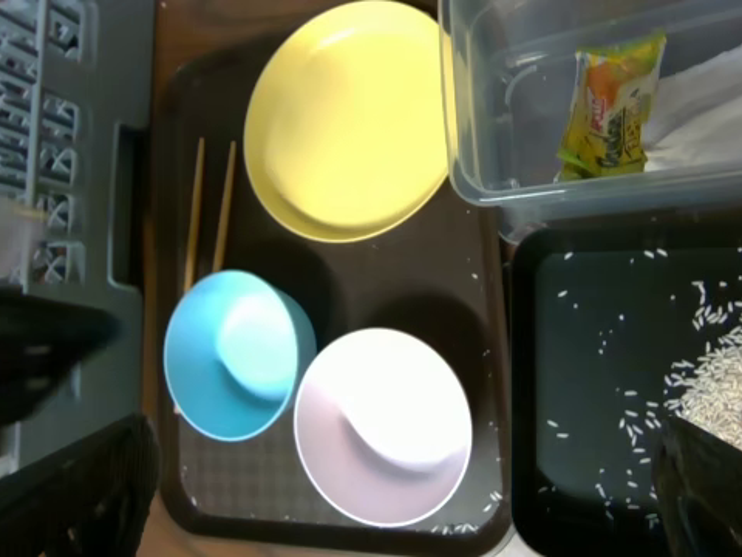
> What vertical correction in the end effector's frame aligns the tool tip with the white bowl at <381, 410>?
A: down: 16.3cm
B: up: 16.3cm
A
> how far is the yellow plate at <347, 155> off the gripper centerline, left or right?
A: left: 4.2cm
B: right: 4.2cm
A
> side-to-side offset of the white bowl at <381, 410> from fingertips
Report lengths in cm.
left: 1.4cm
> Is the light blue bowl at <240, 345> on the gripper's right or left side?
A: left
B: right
A
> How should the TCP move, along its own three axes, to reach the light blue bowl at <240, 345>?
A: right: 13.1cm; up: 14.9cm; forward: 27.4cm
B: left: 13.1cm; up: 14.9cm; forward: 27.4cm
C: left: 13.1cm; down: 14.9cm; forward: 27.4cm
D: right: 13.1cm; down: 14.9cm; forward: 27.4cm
C
